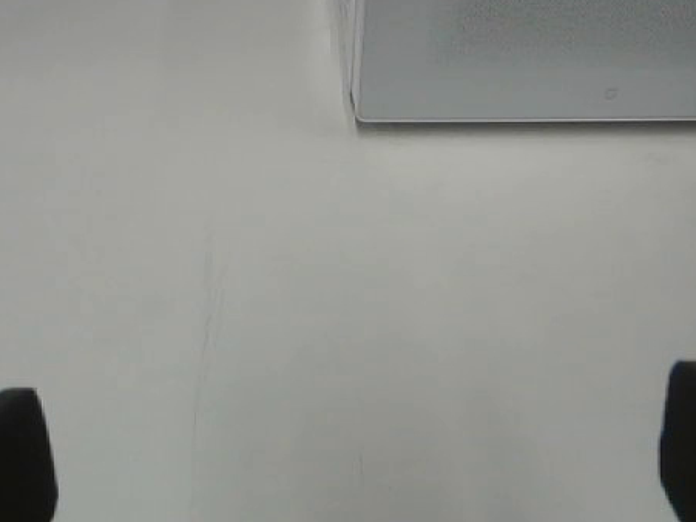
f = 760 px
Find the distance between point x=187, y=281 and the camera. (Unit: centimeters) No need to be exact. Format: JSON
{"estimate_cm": 46}
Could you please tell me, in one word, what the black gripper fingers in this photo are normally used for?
Gripping
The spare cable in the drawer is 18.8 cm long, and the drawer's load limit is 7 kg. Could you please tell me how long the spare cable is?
The spare cable is 18.8 cm long.
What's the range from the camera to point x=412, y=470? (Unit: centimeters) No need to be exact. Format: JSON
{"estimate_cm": 39}
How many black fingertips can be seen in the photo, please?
Two fingertips
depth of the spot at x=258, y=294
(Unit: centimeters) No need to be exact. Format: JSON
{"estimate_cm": 46}
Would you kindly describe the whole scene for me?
A plain, pale grey surface with a few faint scratches fills most of the view. Part of a silver-grey, box-like object with a finely speckled panel is at the top right. Black gripper tips show at the lower left and lower right edges.
